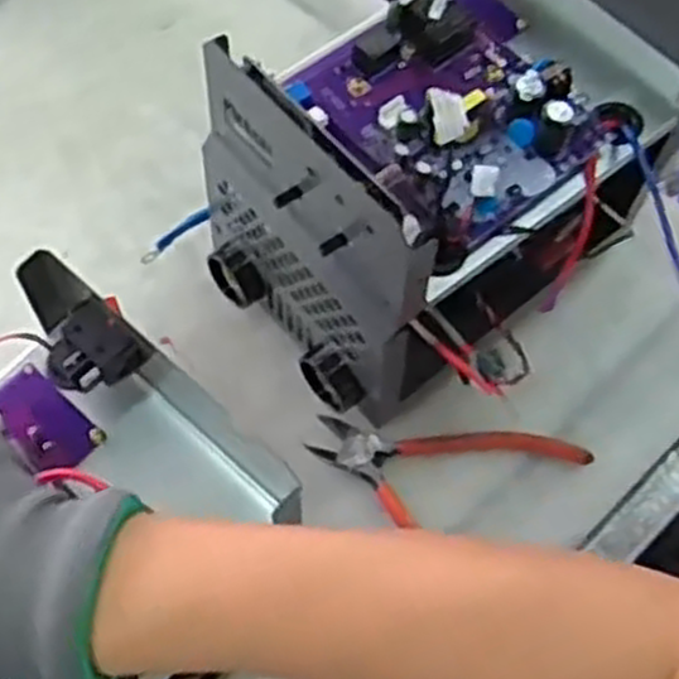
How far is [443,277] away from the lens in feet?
1.52

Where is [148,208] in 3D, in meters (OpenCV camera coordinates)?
(-0.124, -0.085, 0.634)

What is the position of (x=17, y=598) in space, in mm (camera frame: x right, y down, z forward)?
(-105, 84, 319)

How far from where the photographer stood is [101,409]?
434 mm

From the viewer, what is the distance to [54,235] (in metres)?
0.61

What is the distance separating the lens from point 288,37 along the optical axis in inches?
26.69

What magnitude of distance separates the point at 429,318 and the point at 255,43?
0.840 feet

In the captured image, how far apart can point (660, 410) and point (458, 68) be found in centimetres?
22.1

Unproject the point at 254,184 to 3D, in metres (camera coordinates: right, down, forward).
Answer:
(-0.043, -0.078, 0.494)

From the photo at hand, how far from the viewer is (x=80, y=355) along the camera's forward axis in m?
0.39

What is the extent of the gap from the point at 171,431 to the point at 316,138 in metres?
0.14

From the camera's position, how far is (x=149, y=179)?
25.26 inches

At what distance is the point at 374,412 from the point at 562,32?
0.23m

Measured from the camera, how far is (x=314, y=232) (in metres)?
0.48

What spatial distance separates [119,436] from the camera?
1.421 ft

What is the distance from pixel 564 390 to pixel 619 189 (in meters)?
0.12

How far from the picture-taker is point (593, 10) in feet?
1.70

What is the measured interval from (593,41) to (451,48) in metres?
0.07
